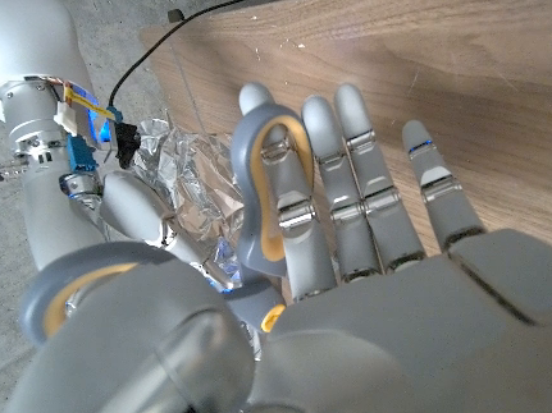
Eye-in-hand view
Q1. From the camera, how far is the point at (0,216)?
A1. approx. 0.710 metres

Q2. Relative to the camera, is the point at (547,124) farther off than the point at (205,22)?
A2. no

Q3. distance from camera to the point at (355,65)?
A3. approx. 0.223 metres

Q4. I'm trying to tell which is farther from the camera, the point at (518,111) or the point at (231,105).
A4. the point at (231,105)

